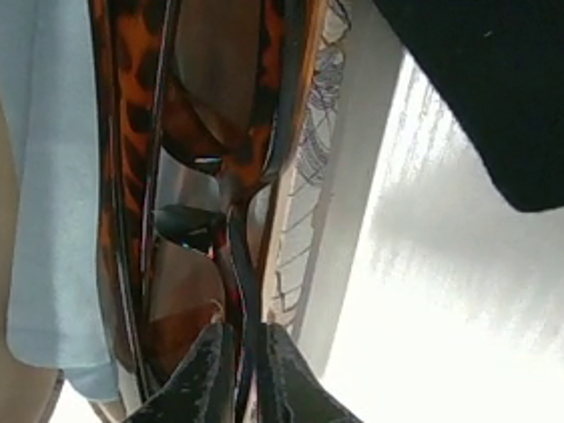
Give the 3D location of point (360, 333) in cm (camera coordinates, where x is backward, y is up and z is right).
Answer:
(-17.7, -2.8, 1.8)

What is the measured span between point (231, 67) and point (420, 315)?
6.8 centimetres

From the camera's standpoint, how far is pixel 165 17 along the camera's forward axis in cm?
12.6

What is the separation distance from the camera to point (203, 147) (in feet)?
0.470

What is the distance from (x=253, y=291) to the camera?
15.0 centimetres

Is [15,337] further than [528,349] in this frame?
Yes

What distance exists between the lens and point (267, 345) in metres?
0.129

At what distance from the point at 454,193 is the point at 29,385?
11.5 cm

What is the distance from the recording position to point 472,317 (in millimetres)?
160

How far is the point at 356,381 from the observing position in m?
0.183

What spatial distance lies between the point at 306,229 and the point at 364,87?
3.0cm

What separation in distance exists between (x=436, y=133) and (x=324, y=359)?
6.5cm

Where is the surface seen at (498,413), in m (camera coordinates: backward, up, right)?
(-0.165, -0.043, 0.046)

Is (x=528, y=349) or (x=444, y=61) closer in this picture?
(x=444, y=61)

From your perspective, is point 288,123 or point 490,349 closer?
point 288,123

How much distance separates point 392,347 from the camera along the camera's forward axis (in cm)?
17.4

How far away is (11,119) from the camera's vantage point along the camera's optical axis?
164 mm

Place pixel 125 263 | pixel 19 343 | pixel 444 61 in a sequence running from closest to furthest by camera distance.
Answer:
pixel 444 61 → pixel 125 263 → pixel 19 343

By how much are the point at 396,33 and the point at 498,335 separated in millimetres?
65

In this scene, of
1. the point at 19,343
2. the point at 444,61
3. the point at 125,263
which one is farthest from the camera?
the point at 19,343

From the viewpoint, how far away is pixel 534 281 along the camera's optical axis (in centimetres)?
15.0

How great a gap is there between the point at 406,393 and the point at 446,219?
0.149 feet

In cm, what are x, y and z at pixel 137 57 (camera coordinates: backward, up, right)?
(-13.0, 2.5, -2.4)
